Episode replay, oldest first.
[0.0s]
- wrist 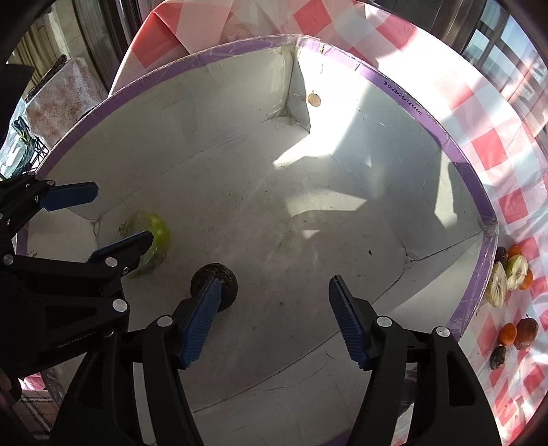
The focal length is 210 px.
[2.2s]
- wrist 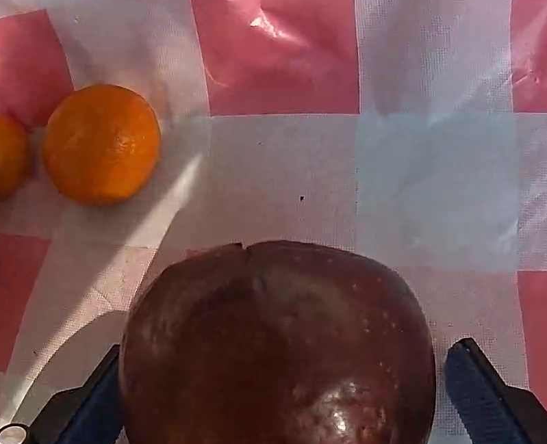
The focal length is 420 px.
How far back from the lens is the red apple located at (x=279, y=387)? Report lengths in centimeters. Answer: 6.5 cm.
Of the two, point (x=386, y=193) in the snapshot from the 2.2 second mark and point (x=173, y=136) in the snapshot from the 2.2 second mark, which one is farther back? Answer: Point (x=173, y=136) in the snapshot from the 2.2 second mark.
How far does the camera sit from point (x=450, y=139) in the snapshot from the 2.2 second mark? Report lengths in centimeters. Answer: 14.3 cm.
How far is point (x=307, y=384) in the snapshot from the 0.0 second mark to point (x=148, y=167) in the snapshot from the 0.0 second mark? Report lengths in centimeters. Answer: 25.3 cm.
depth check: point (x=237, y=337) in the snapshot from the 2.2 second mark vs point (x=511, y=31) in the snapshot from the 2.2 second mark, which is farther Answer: Point (x=511, y=31) in the snapshot from the 2.2 second mark.
